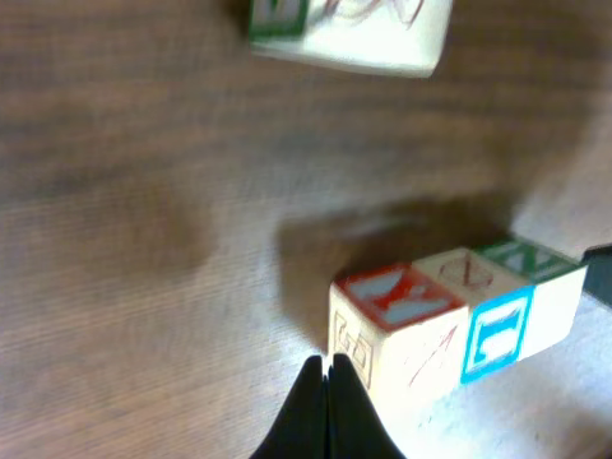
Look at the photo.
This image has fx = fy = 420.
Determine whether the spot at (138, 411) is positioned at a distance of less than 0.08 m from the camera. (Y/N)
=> N.
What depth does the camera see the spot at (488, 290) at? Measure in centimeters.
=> I'd say 13 cm.
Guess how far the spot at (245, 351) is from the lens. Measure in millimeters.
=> Close to 124 mm.
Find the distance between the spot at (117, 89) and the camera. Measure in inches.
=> It's roughly 3 in from the lens.
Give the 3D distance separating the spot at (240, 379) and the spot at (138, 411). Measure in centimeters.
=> Estimated: 3 cm.
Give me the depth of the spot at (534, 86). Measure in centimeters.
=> The depth is 14 cm.
